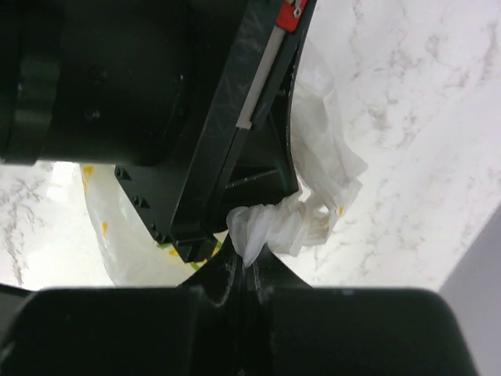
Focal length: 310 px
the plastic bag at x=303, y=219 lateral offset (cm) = right 3
